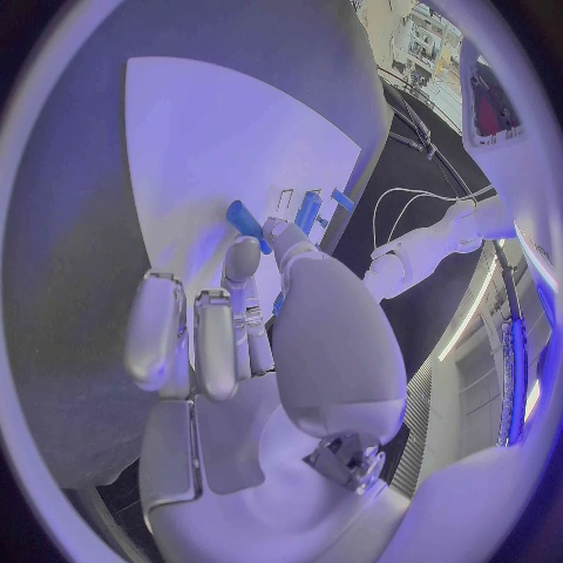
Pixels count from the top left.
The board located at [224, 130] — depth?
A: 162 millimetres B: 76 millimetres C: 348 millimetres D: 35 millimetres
B: 76 millimetres
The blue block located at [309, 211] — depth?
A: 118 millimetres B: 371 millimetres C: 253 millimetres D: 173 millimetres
D: 173 millimetres
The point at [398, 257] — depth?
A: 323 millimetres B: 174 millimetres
A: 323 millimetres
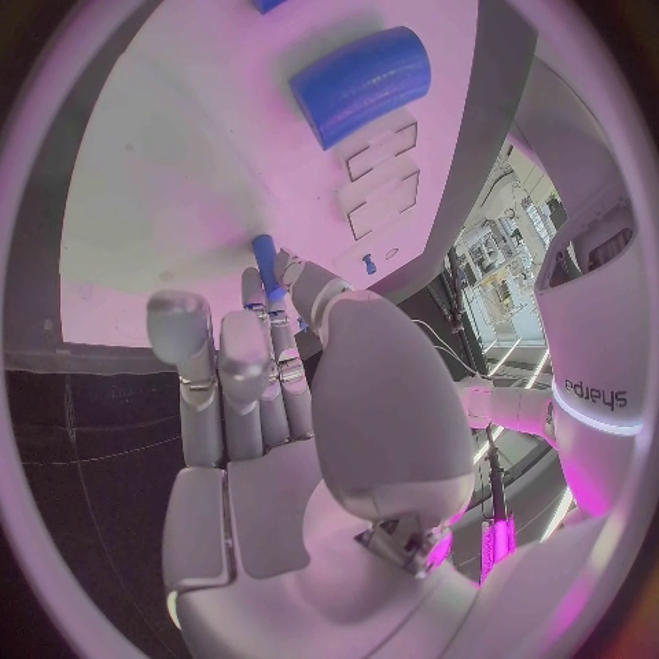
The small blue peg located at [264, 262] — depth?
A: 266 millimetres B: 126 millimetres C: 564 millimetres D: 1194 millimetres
B: 126 millimetres
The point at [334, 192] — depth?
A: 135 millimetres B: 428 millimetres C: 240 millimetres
A: 135 millimetres
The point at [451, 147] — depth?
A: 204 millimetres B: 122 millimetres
B: 122 millimetres
